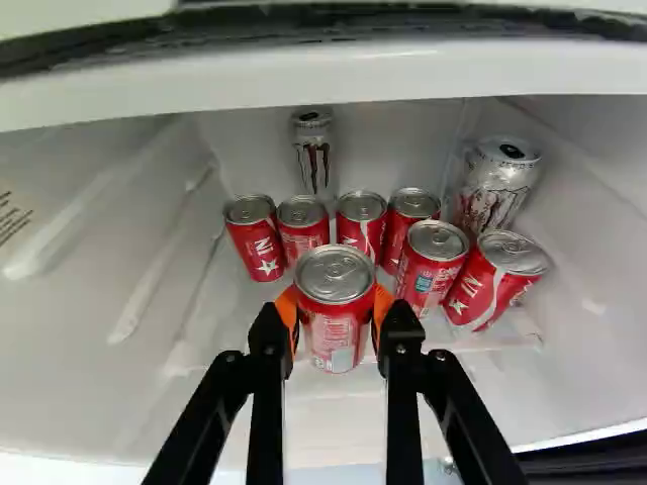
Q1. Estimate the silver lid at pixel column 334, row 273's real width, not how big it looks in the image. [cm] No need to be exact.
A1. 5 centimetres

